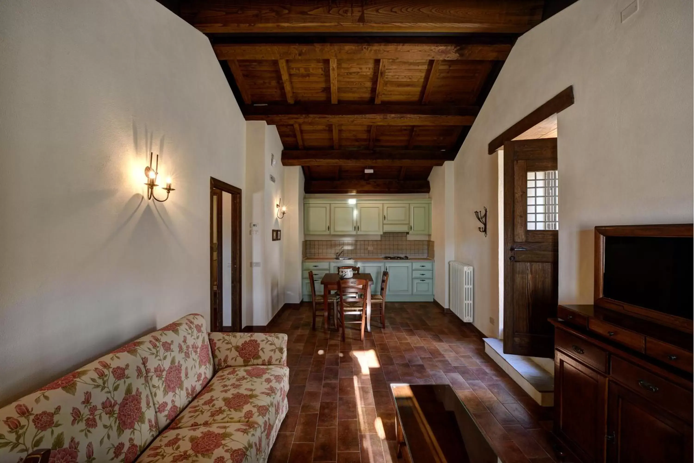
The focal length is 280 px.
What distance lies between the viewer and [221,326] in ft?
11.9

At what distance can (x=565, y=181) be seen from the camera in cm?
221

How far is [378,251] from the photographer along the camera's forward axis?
6.49m

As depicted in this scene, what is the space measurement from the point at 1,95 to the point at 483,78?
167 inches

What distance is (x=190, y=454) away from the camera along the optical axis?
130 centimetres

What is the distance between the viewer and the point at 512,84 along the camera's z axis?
3051 millimetres

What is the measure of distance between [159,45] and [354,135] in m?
3.10

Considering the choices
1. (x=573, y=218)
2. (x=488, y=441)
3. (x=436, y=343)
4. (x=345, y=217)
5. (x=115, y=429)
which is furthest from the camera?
(x=345, y=217)

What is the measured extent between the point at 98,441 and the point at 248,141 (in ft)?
12.0

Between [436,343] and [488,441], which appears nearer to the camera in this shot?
[488,441]

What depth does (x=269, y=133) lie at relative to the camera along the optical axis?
4250 millimetres

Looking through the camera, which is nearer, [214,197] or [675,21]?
[675,21]

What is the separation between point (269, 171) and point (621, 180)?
12.8ft

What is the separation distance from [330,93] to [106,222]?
3.13 metres

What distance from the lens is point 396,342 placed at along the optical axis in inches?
146

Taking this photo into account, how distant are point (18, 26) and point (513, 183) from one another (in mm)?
3409

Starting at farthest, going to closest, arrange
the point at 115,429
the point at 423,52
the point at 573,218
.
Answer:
the point at 423,52
the point at 573,218
the point at 115,429

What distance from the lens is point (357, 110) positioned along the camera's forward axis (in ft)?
13.0

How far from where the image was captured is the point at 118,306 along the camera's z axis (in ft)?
5.69

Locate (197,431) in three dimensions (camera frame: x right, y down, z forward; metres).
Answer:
(-0.78, 1.04, 1.45)

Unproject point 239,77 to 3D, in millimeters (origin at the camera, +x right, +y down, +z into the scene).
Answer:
(-1350, -1930, 3492)

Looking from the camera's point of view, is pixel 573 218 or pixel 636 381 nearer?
pixel 636 381

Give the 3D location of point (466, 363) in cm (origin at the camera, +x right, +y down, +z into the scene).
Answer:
(134, 147, 311)
